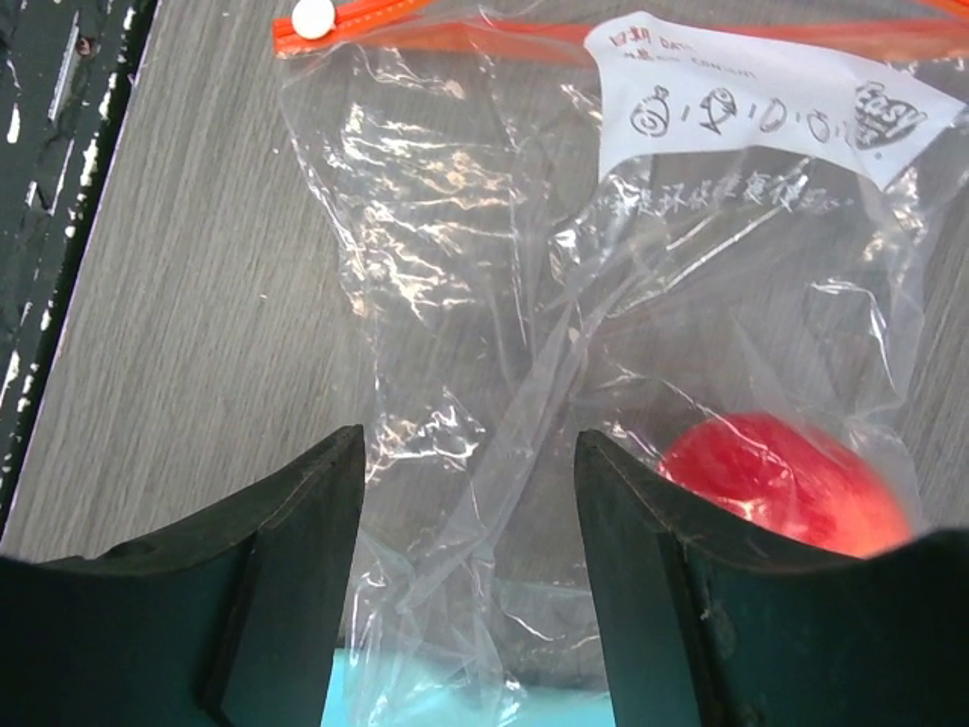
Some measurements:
Prompt: Which one, the orange zip strip at 872,38 or the red fake fruit at 806,488, is closer to the gripper's fingertips?
Response: red fake fruit

Prompt: Please indicate whether the bag at 573,271 is to the left or right of the robot's gripper in the image.
Response: right

Prompt: Which is it in the photo: is the orange zip strip at 872,38 to the left or to the right of the white label at 685,90?
Response: right

Prompt: Should the bag at 573,271 go down or up in the frame in order to reach the white label at 685,90?
Response: up

